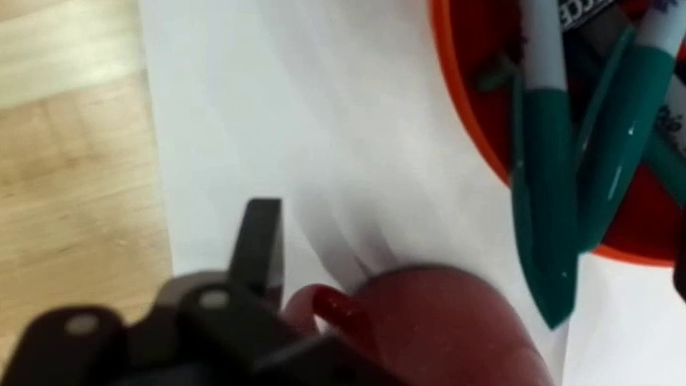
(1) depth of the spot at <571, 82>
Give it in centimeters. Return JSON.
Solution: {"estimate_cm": 17.9}
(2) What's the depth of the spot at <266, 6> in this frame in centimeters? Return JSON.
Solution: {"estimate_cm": 22.5}
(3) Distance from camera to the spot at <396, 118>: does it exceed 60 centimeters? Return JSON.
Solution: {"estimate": false}
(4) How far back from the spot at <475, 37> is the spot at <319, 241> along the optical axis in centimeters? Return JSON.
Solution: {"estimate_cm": 8.1}
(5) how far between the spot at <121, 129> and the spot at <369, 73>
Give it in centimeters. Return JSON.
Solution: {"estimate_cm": 8.4}
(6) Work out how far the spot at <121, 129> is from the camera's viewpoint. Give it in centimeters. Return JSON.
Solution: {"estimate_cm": 24.0}
